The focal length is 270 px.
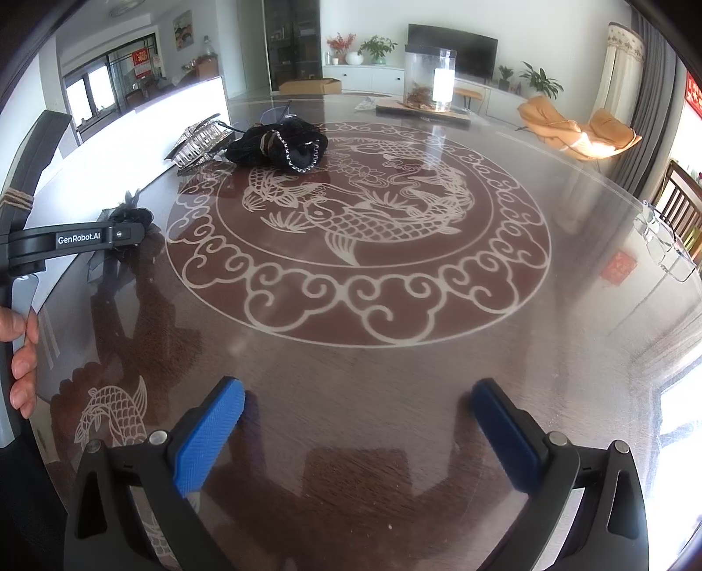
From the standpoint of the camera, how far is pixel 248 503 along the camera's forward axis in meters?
0.083

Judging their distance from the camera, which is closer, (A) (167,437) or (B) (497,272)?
(A) (167,437)

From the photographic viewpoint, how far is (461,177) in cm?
22.7

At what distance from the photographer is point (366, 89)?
216.5 centimetres

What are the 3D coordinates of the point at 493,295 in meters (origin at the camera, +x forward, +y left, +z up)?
(0.145, -0.081, 0.004)

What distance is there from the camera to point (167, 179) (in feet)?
0.820

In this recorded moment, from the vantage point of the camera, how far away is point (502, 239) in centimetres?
17.5

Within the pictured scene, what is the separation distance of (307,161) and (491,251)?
0.173 metres

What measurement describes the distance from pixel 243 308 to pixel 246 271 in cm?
2.7

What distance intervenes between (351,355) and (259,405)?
49 millimetres

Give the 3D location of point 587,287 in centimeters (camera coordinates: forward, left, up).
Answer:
(15.0, -17.7, 1.1)

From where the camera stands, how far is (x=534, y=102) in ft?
4.023

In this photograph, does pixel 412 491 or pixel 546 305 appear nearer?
pixel 412 491

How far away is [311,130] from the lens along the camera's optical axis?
208mm

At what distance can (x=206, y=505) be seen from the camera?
0.080 m

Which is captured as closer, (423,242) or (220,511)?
(220,511)

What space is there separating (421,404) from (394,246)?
9.8 centimetres
